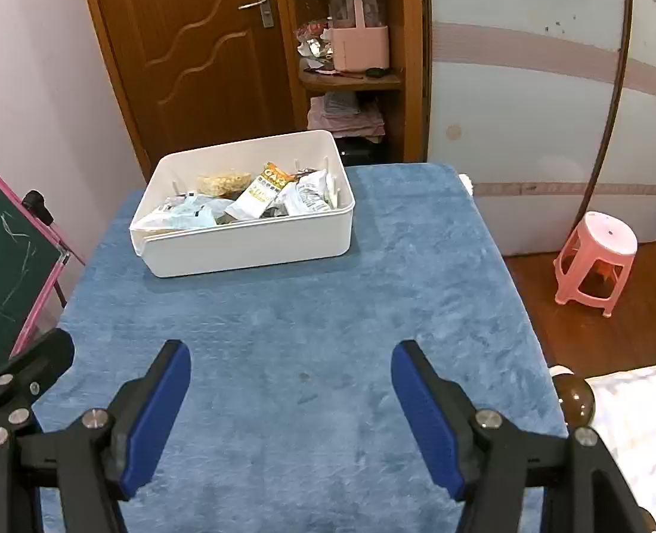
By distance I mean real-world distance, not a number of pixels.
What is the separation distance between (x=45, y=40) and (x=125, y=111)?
0.63 m

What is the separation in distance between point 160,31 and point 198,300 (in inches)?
56.44

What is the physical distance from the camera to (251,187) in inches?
21.10

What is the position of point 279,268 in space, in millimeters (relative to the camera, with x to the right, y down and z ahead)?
(-67, 3, 506)

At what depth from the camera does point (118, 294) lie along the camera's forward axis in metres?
0.48

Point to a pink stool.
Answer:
(596, 262)

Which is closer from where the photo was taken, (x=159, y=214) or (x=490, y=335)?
(x=490, y=335)

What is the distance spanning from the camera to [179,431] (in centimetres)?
34.1

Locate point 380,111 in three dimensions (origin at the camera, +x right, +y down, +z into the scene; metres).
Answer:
(0.208, -0.583, 1.292)

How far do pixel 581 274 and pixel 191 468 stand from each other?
1.35 m

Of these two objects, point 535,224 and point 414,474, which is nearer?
point 414,474

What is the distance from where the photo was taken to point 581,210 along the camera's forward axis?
123.2 centimetres

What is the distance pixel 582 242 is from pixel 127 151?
2.04 meters

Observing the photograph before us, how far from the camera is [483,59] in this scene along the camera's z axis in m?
0.84

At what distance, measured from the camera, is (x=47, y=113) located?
37.50 inches

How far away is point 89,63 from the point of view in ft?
3.80

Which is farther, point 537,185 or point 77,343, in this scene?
point 537,185

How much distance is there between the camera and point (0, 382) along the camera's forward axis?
0.259 ft
